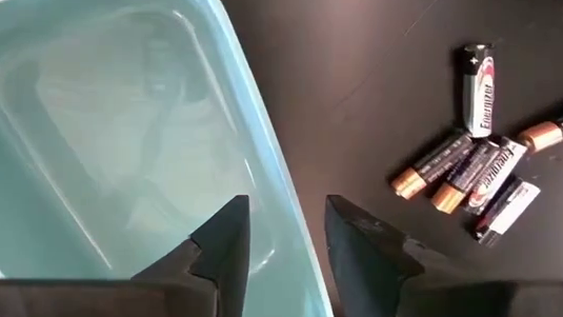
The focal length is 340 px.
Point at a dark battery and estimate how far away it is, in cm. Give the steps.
Position in the image: (436, 162)
Endpoints: (397, 193), (470, 137)
Size in the image = sqrt((470 - 397)^2 + (193 - 137)^2) = 92 px
True size ≈ 5.0 cm
Depth = focal length * true size / size in the image = 340 * 5.0 / 92 = 18.5 cm
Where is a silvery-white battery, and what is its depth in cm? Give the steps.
Position in the image: (478, 57)
Endpoints: (478, 44), (478, 137)
Size in the image = 137 - 44 = 93 px
True size ≈ 5.0 cm
Depth = focal length * true size / size in the image = 340 * 5.0 / 93 = 18.3 cm
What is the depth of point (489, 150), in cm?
19.5
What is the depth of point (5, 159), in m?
0.17
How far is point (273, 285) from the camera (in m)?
0.21
